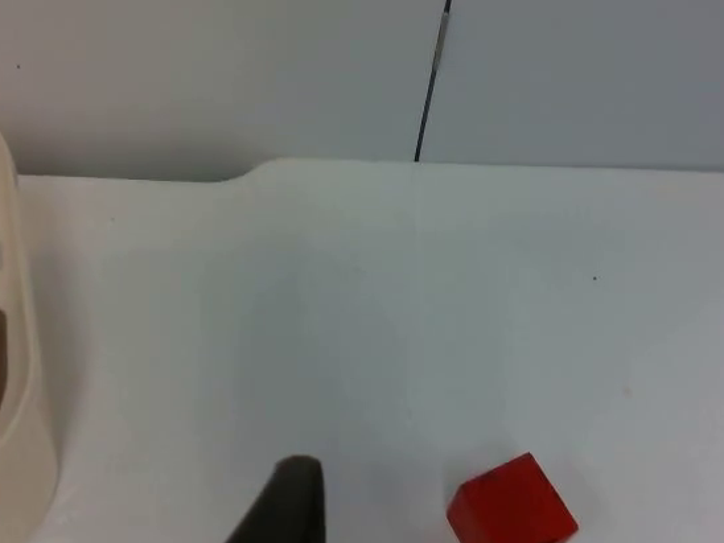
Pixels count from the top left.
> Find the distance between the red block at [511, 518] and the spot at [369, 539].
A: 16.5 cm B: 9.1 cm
B
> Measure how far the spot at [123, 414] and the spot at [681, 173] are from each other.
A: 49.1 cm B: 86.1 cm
A
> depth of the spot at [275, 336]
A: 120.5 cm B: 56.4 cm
B
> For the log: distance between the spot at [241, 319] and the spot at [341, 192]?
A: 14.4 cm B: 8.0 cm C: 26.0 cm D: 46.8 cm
A
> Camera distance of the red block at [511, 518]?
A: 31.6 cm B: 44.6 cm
B
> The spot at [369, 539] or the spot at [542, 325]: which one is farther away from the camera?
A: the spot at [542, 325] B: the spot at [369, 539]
A
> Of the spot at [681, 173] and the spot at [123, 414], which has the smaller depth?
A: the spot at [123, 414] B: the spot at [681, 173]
A
